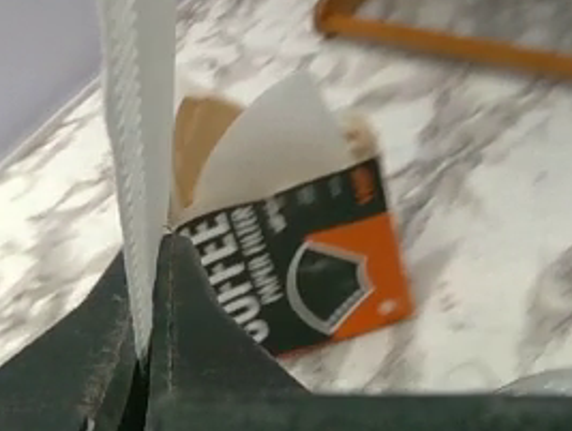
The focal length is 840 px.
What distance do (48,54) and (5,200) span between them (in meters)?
0.167

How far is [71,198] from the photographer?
739 mm

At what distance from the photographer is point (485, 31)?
0.782m

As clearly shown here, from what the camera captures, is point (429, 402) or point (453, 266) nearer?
point (429, 402)

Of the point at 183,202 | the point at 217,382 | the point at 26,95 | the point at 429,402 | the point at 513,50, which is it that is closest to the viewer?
the point at 429,402

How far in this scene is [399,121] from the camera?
0.724 metres

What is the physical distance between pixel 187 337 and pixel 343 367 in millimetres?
472

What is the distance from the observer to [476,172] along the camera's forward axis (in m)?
0.662

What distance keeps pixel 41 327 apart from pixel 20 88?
0.934 ft

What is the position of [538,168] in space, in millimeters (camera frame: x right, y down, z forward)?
(189, -37, 653)

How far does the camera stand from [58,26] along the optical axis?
2.713 feet

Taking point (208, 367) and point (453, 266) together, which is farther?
point (453, 266)

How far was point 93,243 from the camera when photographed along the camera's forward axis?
2.267 ft

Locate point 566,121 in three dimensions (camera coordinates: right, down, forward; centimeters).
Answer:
(22.0, -7.5, 68.2)

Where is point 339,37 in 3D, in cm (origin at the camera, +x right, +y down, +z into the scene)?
(5.2, -17.6, 83.1)

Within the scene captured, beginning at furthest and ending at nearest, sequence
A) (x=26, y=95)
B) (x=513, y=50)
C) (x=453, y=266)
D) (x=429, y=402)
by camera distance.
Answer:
(x=26, y=95), (x=513, y=50), (x=453, y=266), (x=429, y=402)

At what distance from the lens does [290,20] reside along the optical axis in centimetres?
87.4

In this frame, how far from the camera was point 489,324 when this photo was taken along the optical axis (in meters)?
0.562

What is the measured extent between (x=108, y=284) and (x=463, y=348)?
0.463 m

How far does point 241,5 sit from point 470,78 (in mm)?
294

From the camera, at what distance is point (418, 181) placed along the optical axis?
0.668m

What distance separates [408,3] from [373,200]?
394 mm

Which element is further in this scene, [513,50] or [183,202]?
[513,50]
